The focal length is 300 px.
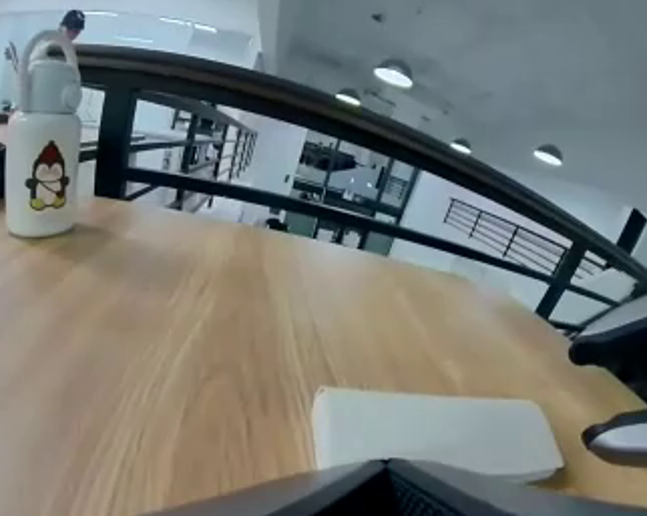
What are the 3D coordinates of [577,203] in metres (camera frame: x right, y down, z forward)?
(4.385, -1.137, 4.215)

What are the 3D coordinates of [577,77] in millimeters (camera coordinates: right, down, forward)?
(3290, -2673, 3030)

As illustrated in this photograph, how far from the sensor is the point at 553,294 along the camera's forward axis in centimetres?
90.7

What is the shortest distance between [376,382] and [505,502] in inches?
6.82

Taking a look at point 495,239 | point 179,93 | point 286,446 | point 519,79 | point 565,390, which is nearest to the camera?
point 286,446

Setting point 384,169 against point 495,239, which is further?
point 384,169

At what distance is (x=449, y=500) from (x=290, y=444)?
11.4cm

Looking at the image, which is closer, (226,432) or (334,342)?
(226,432)

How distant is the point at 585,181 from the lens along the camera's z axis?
13.070ft

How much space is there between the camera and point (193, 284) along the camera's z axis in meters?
0.292

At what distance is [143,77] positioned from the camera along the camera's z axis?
0.534 meters

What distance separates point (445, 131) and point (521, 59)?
2.768 m

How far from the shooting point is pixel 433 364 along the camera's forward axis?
0.256m

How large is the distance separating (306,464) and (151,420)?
87mm

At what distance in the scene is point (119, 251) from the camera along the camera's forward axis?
0.315m

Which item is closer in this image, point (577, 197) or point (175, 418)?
point (175, 418)

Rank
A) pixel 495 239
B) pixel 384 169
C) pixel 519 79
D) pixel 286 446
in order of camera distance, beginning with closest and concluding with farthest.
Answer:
pixel 286 446 < pixel 519 79 < pixel 495 239 < pixel 384 169

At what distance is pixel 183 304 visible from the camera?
0.255m

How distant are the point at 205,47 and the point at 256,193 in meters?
4.885

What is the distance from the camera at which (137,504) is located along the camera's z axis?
9.8 cm

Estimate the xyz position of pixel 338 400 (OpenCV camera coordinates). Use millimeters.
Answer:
(7, 80, 158)

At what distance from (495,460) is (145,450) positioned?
0.192 m

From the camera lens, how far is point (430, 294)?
439 mm
